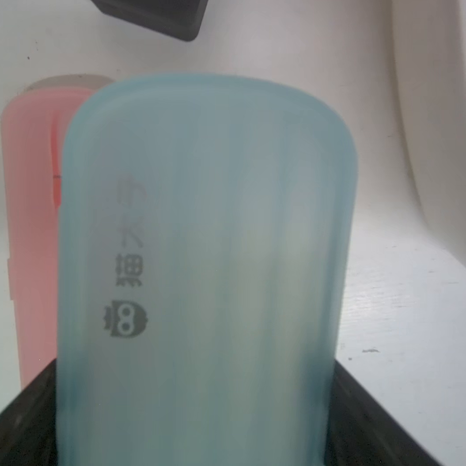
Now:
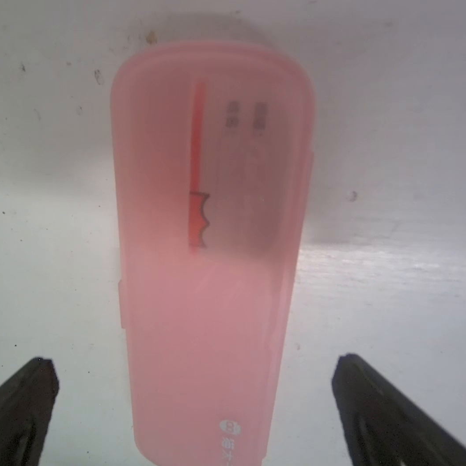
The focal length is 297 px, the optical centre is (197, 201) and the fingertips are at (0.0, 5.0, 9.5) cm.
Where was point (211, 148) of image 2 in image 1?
[64, 146]
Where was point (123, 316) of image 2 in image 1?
[11, 290]
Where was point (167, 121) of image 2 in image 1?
[37, 134]
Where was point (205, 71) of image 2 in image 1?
[59, 104]
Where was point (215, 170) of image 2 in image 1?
[68, 159]
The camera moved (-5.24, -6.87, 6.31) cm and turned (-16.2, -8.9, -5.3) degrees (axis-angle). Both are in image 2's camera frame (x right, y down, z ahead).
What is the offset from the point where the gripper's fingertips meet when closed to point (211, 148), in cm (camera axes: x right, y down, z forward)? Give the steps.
Match in image 1: (64, 146)
Lens distortion: small
With the camera's turn undone = (64, 146) rotated by (16.2, 8.9, 5.3) degrees = (116, 47)
Disparity in y = 47 - 148 = -101 px
Pixels from centre = 47 - 201 = -154 px
Depth = (focal length * move down - pixels from centre * move ahead) / disparity = (297 * (-6.87) - (-154) * 6.31) / (-101) = (-2040.39 - (-971.74)) / (-101) = -1068.65 / (-101) = 10.6 cm
Right of the camera = (x - centre x) * depth / focal length = (211 - 197) * 10.6 / 297 = 0.5 cm
Down from the camera = (y - centre y) * depth / focal length = (148 - 201) * 10.6 / 297 = -1.9 cm
Offset = (right, down, depth) - fingertips = (0.5, -1.9, 10.6) - (0.0, 5.0, 9.5) = (0.5, -6.9, 1.1) cm
Between the fingers? no
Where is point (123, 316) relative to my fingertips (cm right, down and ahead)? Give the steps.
Match in image 1: (11, 290)
Lens distortion: small
With the camera's turn undone = (11, 290) rotated by (16.2, 8.9, 5.3) degrees = (72, 187)
Disparity in y = 187 - 316 = -129 px
Pixels from centre = 187 - 201 = -14 px
Depth = (focal length * move down - pixels from centre * move ahead) / disparity = (297 * (-6.87) - (-14) * 6.31) / (-129) = (-2040.39 - (-88.34)) / (-129) = -1952.05 / (-129) = 15.1 cm
Right of the camera ~ -3.8 cm
Down from the camera ~ 5.5 cm
Offset = (right, down, depth) - fingertips = (-3.8, 5.5, 15.1) - (0.0, 5.0, 9.5) = (-3.8, 0.5, 5.6) cm
Between the fingers? no
